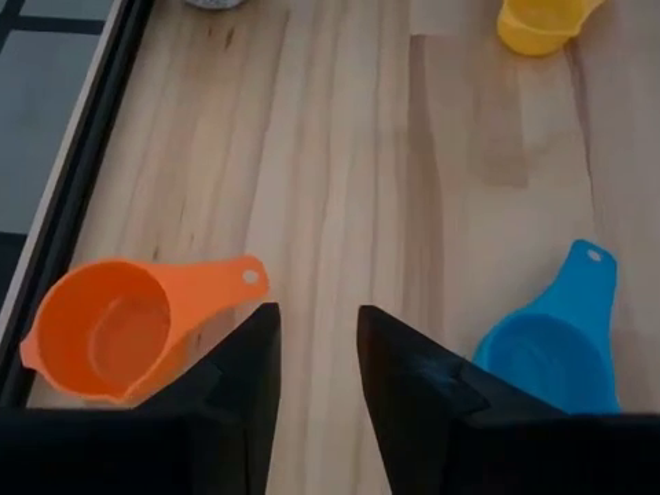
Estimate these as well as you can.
In which direction and by how much should the end effector translate sideways to align with the orange cup at (113, 330)?
Answer: 0.132 metres left
Tell me how much farther the gripper must advance to line up with the orange cup at (113, 330).
Answer: 0.175 metres
In the gripper frame, where vertically is the orange cup at (113, 330) compared with the gripper's line of pointing?
Answer: 0.102 metres down
